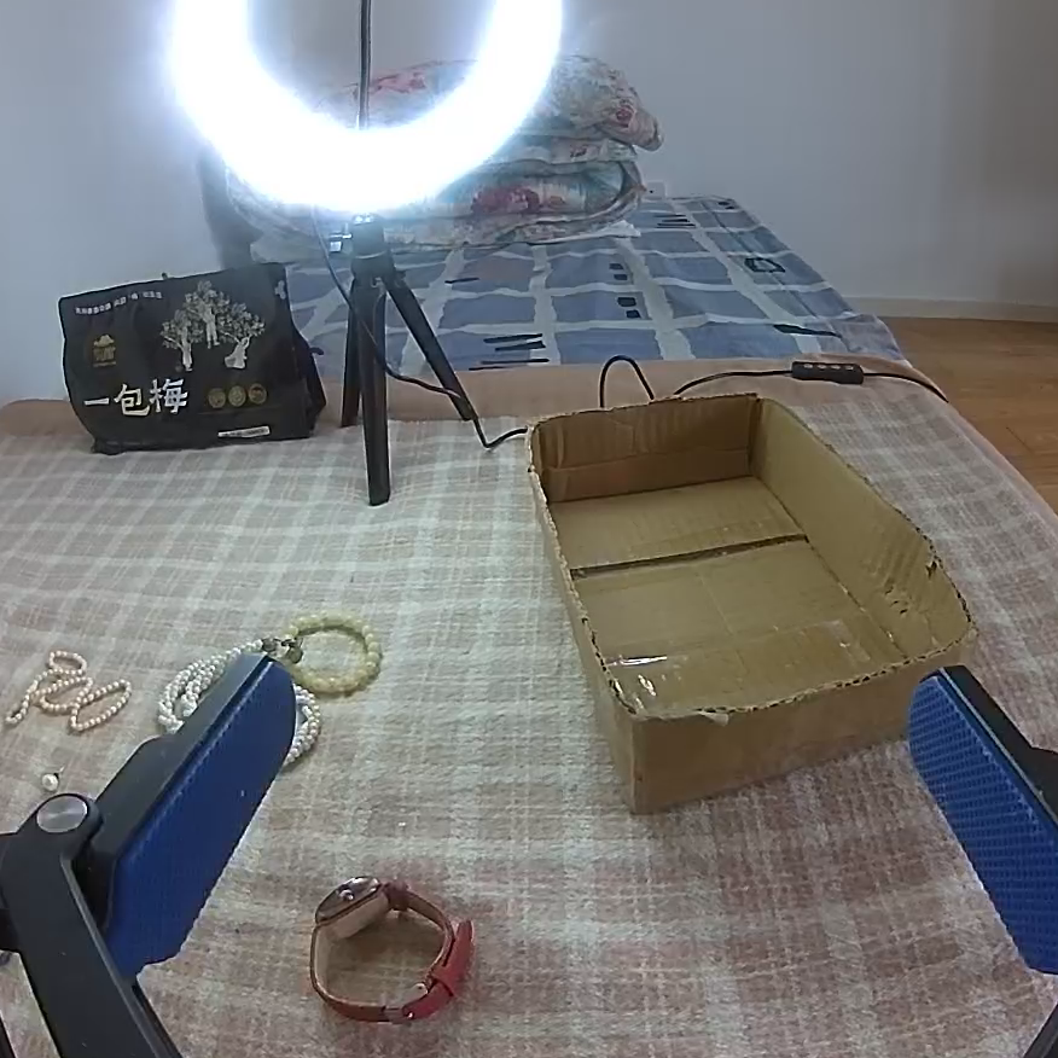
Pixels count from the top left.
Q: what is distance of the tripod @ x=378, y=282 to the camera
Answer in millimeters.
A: I'd say 516mm.
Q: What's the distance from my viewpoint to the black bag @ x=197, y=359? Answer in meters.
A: Depth: 0.558m.
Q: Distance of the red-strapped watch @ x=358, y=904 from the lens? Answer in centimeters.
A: The red-strapped watch @ x=358, y=904 sits about 22.8cm away.
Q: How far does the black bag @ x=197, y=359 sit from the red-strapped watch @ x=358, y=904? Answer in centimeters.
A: It comes to 47.6cm.
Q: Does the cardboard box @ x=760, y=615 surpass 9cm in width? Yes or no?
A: yes
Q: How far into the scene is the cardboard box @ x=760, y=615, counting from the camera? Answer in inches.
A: The cardboard box @ x=760, y=615 sits about 15.3in away.
